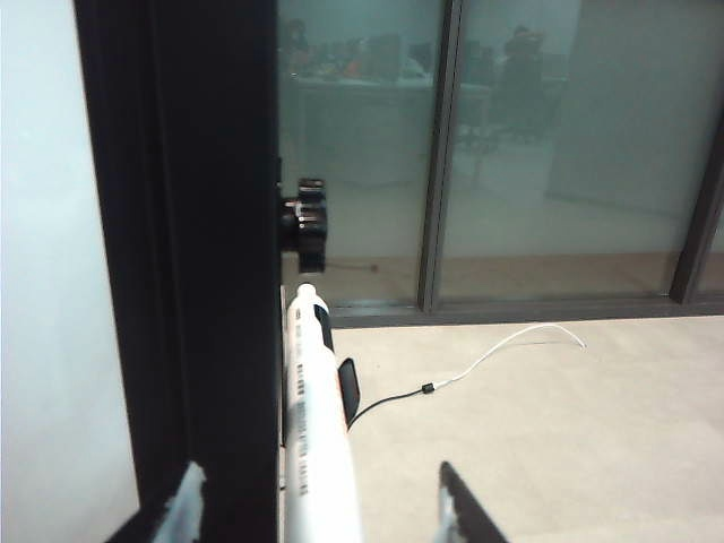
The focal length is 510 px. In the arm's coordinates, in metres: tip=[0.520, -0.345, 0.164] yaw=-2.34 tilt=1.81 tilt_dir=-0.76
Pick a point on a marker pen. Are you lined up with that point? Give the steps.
Marker pen: pixel (313, 430)
Spot straight below the gripper: (319, 510)
Error right in the picture ≈ -0.004 m
Error up in the picture ≈ 0.023 m
Picture right, in the arm's axes = (cos(yaw), sin(yaw)) = (cos(-2.34), sin(-2.34)) = (-0.696, -0.718)
Picture up, in the arm's axes = (-sin(yaw), cos(yaw)) = (0.718, -0.696)
Move = error right × picture right + error up × picture up = -0.004 × (-0.696, -0.718) + 0.023 × (0.718, -0.696) = (0.019, -0.013) m
New position = tip + move = (0.520, -0.345) + (0.019, -0.013) = (0.539, -0.358) m
Distance to move = √(0.019² + (-0.013)²) = 0.023 m
Lined up (within 0.02 m)? 0.023 ≥ 0.02, so no
